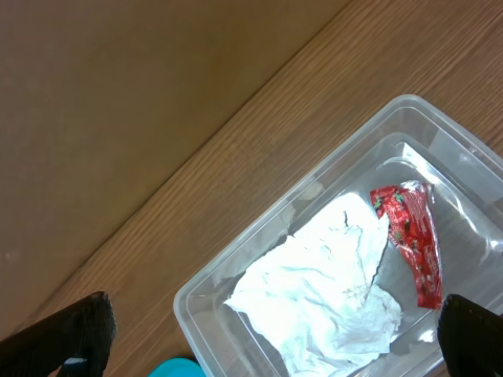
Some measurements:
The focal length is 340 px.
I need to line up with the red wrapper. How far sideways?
right 13.9 centimetres
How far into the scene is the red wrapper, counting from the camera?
36.9 centimetres
